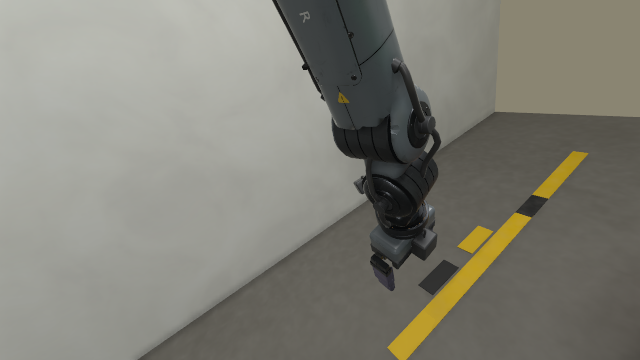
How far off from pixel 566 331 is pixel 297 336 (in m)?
0.805

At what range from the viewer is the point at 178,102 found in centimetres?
84.4

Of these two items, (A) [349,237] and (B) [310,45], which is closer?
(B) [310,45]

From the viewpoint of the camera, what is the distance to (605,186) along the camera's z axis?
1.085m

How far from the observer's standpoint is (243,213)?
1.078 m

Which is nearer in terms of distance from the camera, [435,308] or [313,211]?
[435,308]

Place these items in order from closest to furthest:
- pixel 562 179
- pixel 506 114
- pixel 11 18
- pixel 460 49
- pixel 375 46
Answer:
pixel 375 46 < pixel 11 18 < pixel 562 179 < pixel 460 49 < pixel 506 114

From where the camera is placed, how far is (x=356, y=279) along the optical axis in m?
1.030

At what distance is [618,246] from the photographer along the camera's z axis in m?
0.852

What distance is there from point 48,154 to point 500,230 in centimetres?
158.1

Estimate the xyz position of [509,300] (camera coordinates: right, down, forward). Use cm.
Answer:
(61.0, 38.8, 80.2)

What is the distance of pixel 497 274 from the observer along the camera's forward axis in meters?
0.885

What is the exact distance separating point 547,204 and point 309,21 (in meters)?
1.379

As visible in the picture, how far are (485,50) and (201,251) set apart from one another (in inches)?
85.16

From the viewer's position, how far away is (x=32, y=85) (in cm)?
65.8

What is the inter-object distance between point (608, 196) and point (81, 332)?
2086 millimetres

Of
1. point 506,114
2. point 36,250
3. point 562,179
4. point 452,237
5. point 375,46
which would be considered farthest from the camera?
point 506,114

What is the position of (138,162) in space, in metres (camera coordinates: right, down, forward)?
(-0.602, -0.058, 0.827)

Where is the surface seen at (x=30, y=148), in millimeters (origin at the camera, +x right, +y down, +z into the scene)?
(-797, -87, 686)

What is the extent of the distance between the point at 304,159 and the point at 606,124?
1803mm

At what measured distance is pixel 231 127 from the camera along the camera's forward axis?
0.958 metres

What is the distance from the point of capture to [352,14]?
5.97 inches

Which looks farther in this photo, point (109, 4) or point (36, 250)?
point (36, 250)
